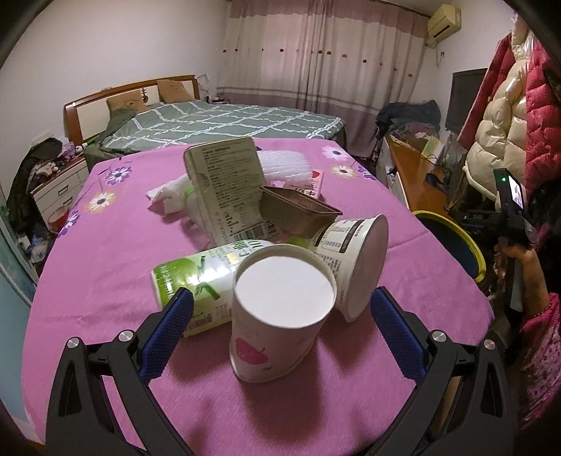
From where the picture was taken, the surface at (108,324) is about 14 centimeters away.
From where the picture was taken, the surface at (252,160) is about 22 centimeters away.
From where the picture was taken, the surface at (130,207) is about 28 centimeters away.
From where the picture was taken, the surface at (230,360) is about 14 centimeters away.
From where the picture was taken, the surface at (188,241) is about 24 centimeters away.
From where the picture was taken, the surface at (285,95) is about 273 centimeters away.
